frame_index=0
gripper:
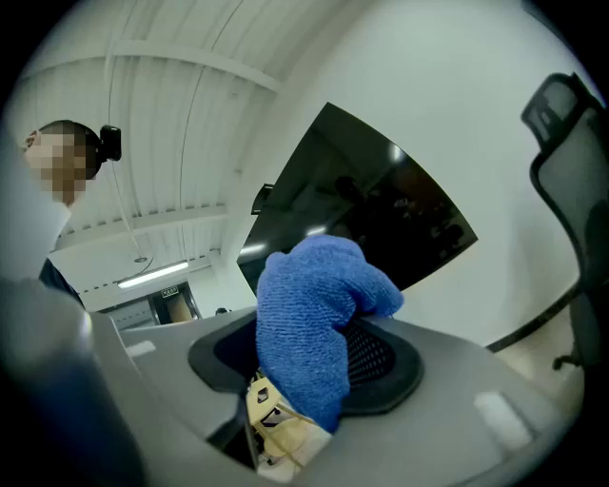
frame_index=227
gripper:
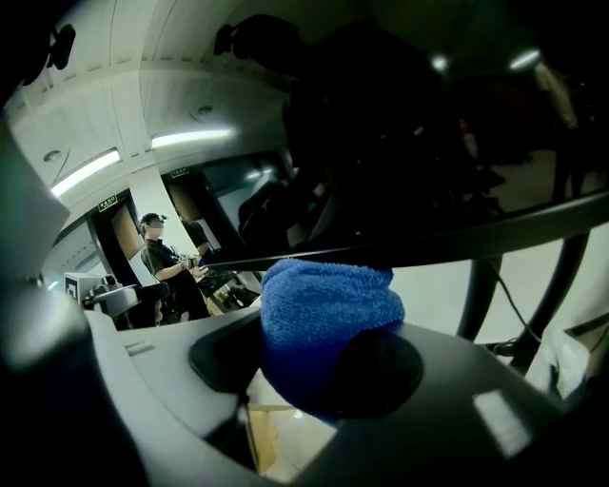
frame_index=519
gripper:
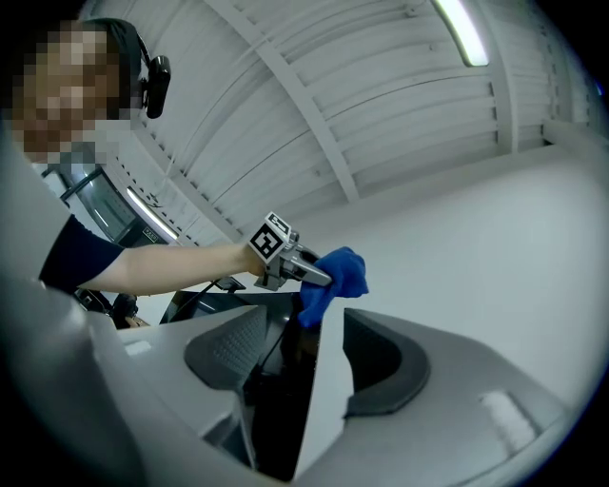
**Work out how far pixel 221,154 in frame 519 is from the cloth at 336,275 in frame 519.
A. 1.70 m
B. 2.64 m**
A.

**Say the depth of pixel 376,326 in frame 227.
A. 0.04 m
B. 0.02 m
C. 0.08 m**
C.

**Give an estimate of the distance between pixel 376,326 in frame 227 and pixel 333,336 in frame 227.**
0.03 m.

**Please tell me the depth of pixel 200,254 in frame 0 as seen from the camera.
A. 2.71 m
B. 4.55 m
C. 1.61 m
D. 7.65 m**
A.

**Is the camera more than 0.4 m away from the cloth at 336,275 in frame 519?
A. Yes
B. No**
B.

